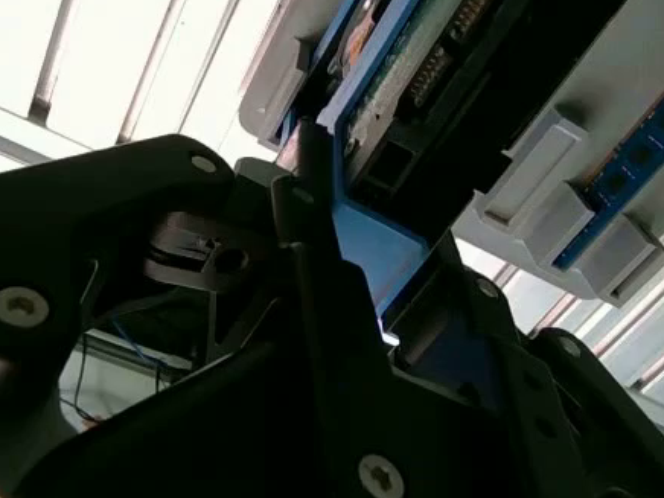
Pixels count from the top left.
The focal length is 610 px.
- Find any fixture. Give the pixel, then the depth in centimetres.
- (558, 175), 27 cm
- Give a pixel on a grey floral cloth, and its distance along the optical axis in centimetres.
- No grey floral cloth visible.
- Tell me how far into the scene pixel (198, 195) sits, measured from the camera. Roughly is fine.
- Approx. 11 cm.
